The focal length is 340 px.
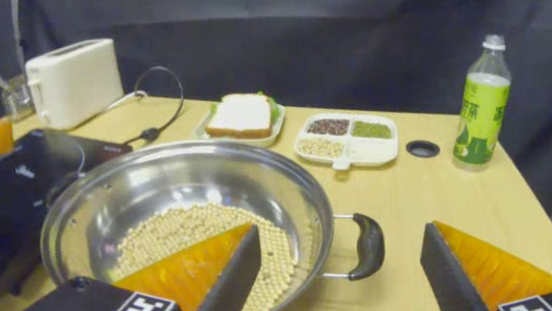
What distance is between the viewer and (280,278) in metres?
0.280

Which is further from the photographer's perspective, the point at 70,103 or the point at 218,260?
the point at 70,103

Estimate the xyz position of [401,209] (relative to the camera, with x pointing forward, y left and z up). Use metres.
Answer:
(0.373, -0.148, -0.078)

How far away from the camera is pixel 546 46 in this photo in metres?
0.546

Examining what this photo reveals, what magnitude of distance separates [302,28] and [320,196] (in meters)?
0.547

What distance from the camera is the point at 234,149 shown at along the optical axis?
15.18 inches

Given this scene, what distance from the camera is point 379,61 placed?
70.1cm

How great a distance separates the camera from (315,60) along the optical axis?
2.411ft

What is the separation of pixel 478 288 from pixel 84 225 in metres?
0.349

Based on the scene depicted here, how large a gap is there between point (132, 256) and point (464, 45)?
0.777 metres

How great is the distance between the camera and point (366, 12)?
2.124ft

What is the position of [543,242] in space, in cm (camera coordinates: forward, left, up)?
(27.0, -28.8, -13.0)

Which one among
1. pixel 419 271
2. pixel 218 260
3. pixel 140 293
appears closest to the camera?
pixel 140 293

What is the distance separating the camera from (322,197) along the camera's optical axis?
0.298 meters

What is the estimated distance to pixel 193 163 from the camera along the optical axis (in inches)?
15.27

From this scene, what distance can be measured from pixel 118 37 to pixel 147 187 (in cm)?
65.4

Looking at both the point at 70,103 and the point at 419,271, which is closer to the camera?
the point at 419,271

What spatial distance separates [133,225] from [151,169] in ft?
0.262

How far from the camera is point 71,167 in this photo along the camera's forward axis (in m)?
0.393

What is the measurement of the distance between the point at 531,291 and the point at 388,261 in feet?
0.802

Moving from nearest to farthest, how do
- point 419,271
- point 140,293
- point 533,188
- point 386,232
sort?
point 140,293 → point 419,271 → point 386,232 → point 533,188

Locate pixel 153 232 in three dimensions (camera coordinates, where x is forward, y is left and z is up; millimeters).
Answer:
(342, 139, -101)

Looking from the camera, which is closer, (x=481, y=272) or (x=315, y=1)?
(x=481, y=272)
